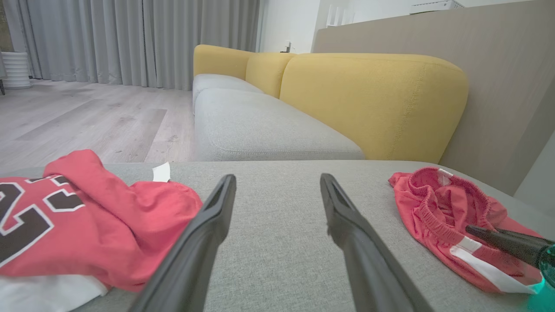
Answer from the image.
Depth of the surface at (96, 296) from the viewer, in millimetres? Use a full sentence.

The surface at (96, 296) appears at a camera distance of 152 mm.

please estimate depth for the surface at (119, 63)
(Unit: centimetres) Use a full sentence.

Seen from the camera, the surface at (119, 63) lies at a depth of 279.8 cm.

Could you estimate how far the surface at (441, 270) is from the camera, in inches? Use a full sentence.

The z-distance from the camera to the surface at (441, 270) is 9.3 in.

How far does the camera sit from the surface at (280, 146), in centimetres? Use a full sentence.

The surface at (280, 146) lies at roughly 63.8 cm from the camera.

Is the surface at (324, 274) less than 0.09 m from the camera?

No

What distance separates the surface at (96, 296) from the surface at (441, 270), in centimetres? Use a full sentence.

The segment joining the surface at (96, 296) and the surface at (441, 270) has a length of 33.8 cm.

